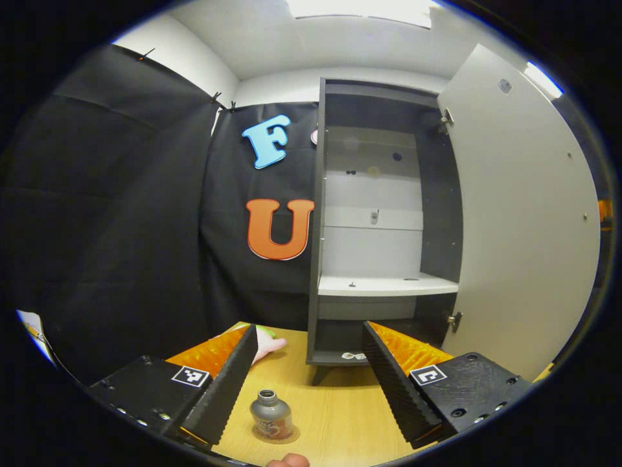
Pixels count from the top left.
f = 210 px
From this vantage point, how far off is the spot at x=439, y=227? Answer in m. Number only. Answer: 0.536
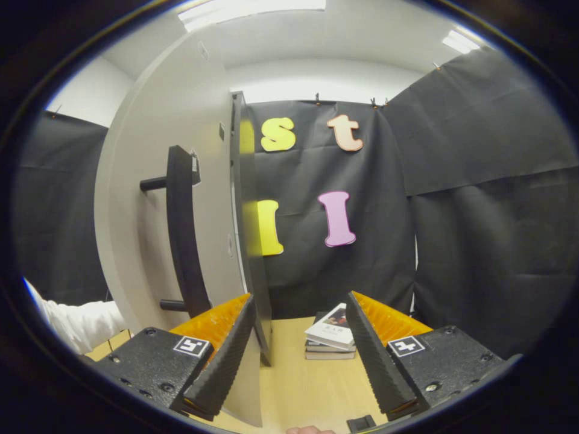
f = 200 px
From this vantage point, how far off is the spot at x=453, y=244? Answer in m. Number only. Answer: 0.595
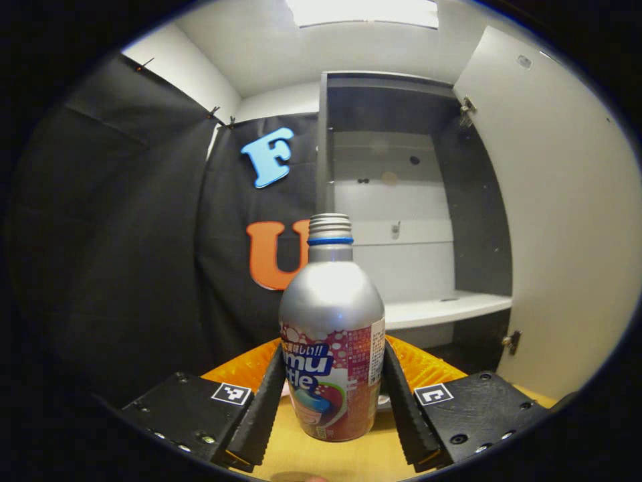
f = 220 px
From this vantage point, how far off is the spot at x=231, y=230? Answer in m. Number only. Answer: 0.827
